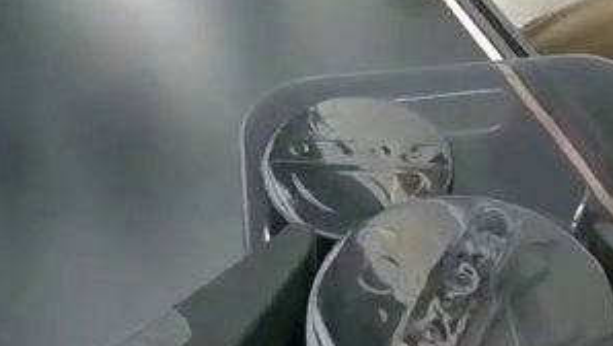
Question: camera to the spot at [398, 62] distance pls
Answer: 34.3 cm

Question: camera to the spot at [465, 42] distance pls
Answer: 35.2 cm

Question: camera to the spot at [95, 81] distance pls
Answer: 33.8 cm

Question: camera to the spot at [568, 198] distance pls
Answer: 27.4 cm

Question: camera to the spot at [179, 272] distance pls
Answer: 26.6 cm

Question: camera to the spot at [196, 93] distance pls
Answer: 33.1 cm

